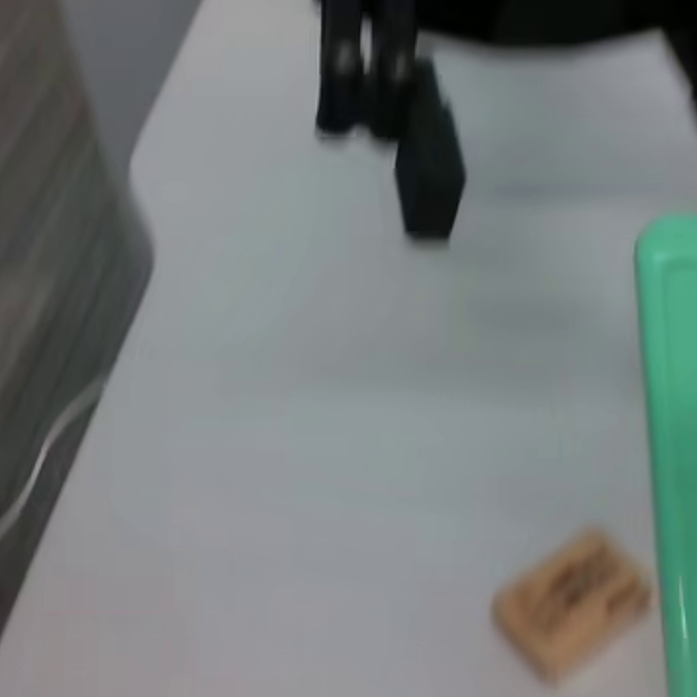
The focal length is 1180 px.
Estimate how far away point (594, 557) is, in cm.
28.3
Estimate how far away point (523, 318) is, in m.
0.356
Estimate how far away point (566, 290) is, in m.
0.364
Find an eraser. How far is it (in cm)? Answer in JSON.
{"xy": [574, 605], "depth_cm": 27.4}
